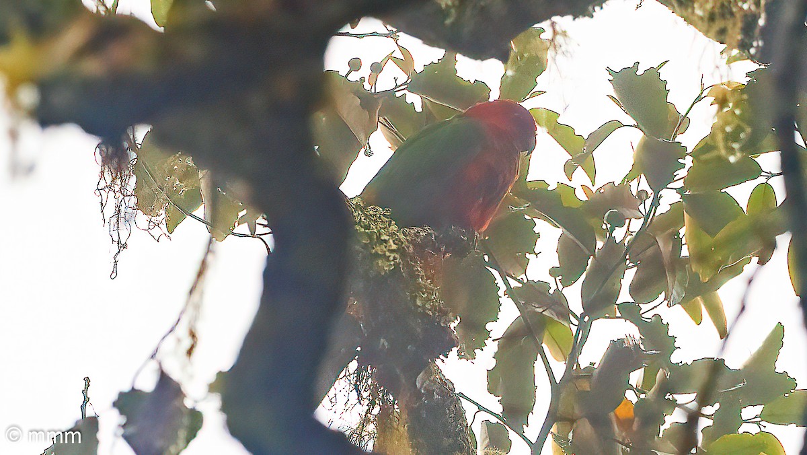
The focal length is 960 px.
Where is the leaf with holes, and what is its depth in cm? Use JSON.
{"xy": [471, 301], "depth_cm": 101.5}
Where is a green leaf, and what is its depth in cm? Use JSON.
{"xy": [515, 373], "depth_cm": 106.1}
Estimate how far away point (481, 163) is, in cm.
129.6
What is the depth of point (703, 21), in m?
0.740
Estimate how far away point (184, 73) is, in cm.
60.2
